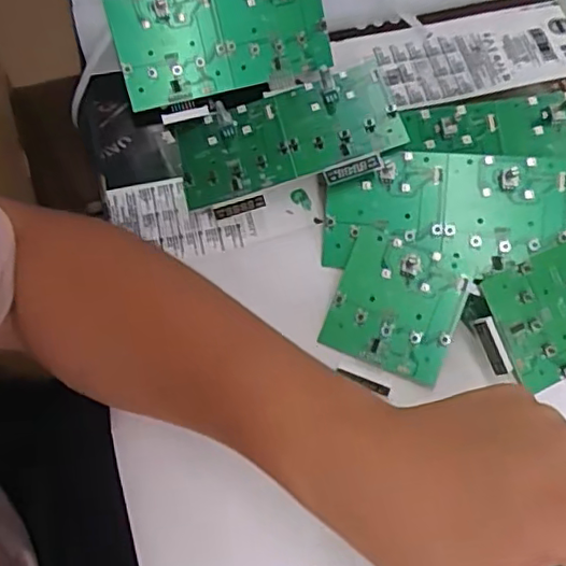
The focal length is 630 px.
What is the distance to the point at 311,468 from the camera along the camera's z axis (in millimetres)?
272

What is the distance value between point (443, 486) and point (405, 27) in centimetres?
37.8

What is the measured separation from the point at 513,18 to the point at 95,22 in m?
0.32

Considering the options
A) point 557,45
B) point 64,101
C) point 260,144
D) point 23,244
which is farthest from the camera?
point 64,101

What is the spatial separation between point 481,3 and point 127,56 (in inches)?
10.99

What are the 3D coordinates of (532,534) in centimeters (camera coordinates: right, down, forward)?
(8.9, 9.0, 23.0)

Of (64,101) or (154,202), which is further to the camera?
(64,101)

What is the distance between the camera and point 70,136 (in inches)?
26.59

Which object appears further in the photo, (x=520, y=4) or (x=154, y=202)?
(x=520, y=4)

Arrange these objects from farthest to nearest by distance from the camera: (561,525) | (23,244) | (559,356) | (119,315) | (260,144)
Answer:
(260,144) → (559,356) → (23,244) → (119,315) → (561,525)

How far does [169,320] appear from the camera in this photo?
0.998ft

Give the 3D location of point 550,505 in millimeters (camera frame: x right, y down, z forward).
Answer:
(96, 80, 231)

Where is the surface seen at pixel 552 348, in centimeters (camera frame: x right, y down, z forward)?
(16.0, 3.9, 38.0)

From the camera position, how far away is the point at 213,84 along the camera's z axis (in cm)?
45.6

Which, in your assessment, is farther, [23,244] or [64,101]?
[64,101]

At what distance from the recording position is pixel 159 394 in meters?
0.30

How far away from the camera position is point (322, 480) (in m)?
0.27

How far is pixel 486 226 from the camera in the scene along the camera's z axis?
0.40 m

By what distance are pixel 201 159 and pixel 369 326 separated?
0.16 meters

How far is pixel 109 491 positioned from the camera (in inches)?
18.86

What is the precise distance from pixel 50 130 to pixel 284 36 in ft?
1.10

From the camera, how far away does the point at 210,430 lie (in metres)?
0.30

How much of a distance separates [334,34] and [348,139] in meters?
0.12
